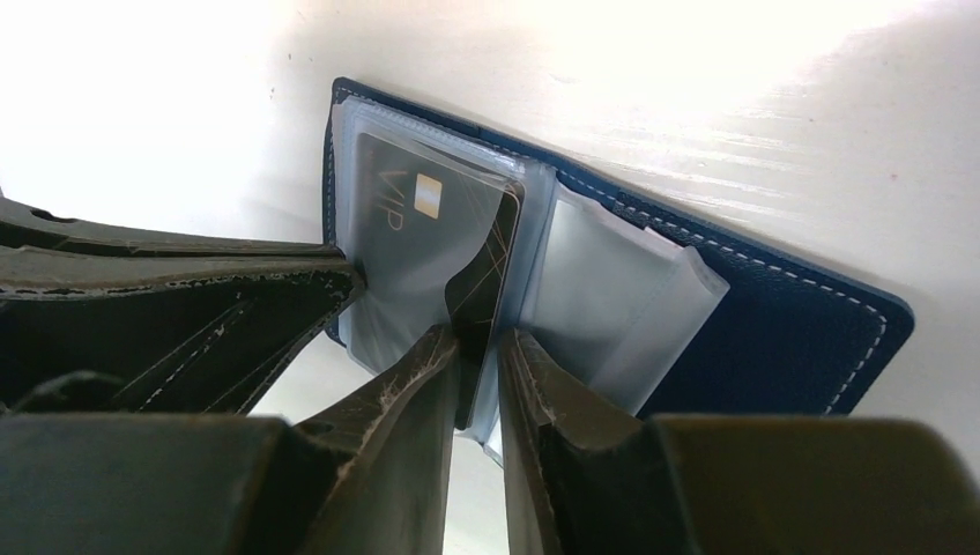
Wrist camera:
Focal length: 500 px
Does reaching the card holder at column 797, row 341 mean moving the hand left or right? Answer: Right.
